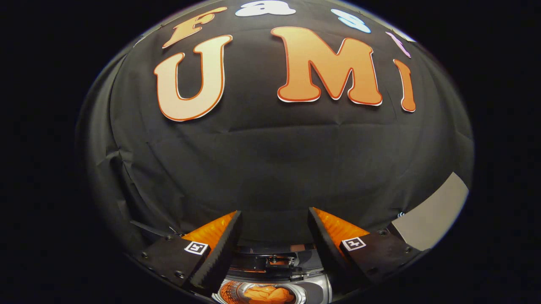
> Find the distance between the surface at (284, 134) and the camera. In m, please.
0.417 meters
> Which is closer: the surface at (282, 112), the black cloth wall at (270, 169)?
the surface at (282, 112)
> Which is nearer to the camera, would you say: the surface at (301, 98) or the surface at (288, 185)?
the surface at (301, 98)
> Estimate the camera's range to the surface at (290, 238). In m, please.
0.637 meters
